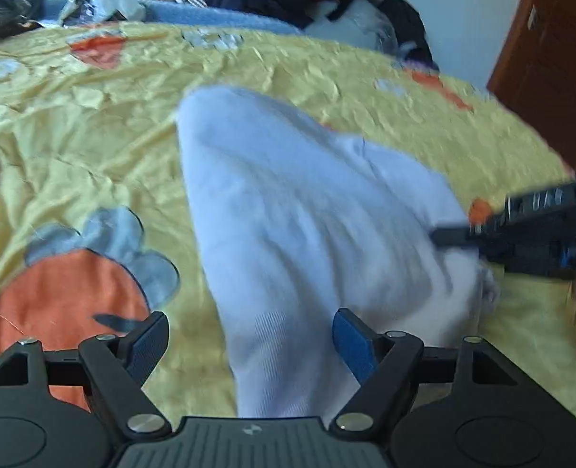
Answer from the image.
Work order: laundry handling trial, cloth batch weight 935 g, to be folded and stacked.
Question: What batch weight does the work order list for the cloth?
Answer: The work order lists a cloth batch weight of 935 g.

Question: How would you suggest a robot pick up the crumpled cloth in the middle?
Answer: Pinch a raised fold and lift gently.

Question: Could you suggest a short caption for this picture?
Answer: A crumpled cloth lies on a patterned fabric between dark gripper fingers.

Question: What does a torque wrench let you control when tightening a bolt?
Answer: How much turning force is applied

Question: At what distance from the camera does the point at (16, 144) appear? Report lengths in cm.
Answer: 21.8

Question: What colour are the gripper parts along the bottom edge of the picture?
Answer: They are black or very dark grey.

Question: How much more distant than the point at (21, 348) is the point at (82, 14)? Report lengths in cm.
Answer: 45.5

